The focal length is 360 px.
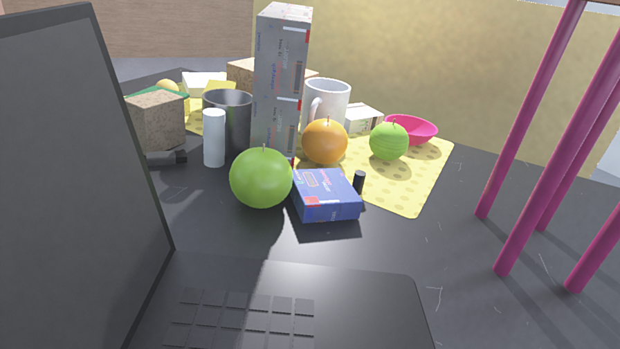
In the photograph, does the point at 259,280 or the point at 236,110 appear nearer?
the point at 259,280

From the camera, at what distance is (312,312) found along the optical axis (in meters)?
0.303

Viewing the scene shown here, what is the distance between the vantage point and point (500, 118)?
3.181 feet

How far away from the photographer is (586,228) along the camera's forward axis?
0.494 meters

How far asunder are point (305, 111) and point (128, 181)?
0.386 m

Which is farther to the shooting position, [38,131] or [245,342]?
[245,342]

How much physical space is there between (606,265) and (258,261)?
412 mm

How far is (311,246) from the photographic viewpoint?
392 millimetres

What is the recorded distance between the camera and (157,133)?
19.85 inches

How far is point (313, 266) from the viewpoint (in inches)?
13.79

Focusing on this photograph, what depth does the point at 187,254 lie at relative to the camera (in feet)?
1.123

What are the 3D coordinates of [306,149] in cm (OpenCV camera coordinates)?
(-0.5, -3.7, 52.9)

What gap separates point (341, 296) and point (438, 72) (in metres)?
0.831

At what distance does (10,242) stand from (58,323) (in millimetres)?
55

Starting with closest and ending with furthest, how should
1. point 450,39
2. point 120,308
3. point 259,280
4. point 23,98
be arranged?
point 23,98, point 120,308, point 259,280, point 450,39

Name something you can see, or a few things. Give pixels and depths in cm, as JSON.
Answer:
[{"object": "box", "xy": [361, 118], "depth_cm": 66.6}, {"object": "plug", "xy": [166, 158], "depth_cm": 48.7}]

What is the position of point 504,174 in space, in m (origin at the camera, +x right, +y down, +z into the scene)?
(0.240, 0.000, 0.448)

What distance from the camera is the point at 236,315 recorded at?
291 millimetres
